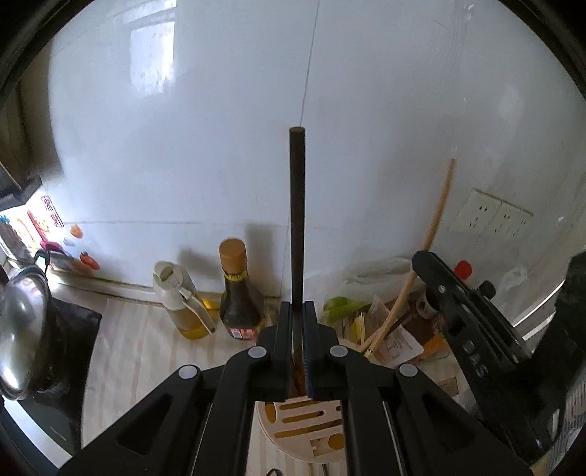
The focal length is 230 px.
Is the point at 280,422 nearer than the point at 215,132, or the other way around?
the point at 280,422

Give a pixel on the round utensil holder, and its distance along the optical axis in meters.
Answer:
[303,424], 0.174 meters

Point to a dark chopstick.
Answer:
(296,219)

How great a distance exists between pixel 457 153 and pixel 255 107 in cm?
24.8

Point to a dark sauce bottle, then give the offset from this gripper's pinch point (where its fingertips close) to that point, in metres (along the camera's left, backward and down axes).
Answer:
(236, 293), offset (0.085, -0.182, 0.025)

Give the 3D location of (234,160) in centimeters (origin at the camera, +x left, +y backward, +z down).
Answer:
(6.7, -22.6, -10.0)

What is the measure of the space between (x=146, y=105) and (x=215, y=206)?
0.159 m

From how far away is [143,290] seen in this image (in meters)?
0.417

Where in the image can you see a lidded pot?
[22, 329]

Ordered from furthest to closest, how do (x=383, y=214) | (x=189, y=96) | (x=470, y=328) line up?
(x=383, y=214)
(x=189, y=96)
(x=470, y=328)

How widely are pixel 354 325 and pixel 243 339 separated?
21.4 centimetres

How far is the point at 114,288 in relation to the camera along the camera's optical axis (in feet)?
1.342

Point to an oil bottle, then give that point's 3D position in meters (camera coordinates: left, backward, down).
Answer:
[182,304], at (0.174, -0.310, 0.081)

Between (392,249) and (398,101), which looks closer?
(398,101)

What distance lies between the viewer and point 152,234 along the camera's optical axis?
30.4cm

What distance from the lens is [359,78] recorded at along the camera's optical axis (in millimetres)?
160

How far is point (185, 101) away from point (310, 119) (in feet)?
0.423

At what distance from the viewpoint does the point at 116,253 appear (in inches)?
13.16

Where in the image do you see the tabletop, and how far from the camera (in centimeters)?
(146, 351), 36.5 centimeters

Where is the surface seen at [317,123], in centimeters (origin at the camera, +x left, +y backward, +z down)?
(-2.2, -19.9, -12.8)

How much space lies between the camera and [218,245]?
1.083ft

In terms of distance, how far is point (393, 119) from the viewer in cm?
19.0

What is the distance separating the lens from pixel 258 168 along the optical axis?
237 millimetres
